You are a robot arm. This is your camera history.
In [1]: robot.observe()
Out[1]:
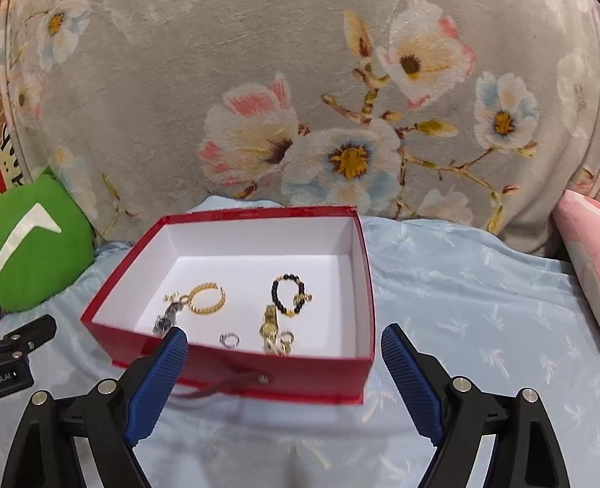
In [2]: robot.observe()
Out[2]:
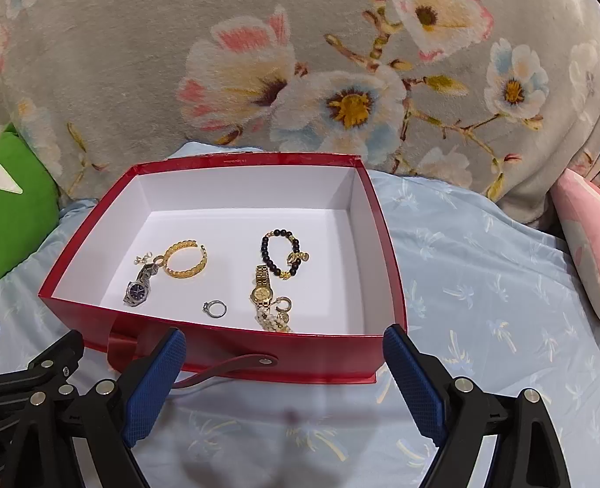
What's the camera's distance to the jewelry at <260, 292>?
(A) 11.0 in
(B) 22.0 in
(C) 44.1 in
A

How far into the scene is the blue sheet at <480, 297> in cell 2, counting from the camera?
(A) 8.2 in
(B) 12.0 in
B

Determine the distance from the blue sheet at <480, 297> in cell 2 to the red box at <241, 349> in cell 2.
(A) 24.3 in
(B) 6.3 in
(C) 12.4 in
C

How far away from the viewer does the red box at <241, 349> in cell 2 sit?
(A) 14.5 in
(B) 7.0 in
B

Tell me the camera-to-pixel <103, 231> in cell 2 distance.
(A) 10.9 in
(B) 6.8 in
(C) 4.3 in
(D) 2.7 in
A

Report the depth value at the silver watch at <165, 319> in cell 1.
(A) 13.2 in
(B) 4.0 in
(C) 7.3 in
A

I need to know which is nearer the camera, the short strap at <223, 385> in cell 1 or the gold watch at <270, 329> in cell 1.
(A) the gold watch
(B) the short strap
B

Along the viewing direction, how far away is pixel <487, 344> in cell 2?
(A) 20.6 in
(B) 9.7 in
B

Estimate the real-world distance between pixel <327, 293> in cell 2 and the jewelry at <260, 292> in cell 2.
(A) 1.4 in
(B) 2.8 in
B

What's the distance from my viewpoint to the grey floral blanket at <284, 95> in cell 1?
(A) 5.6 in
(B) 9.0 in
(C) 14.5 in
C

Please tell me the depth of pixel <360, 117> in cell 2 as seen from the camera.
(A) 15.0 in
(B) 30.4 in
A

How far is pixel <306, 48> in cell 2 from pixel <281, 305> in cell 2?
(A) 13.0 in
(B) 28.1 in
A

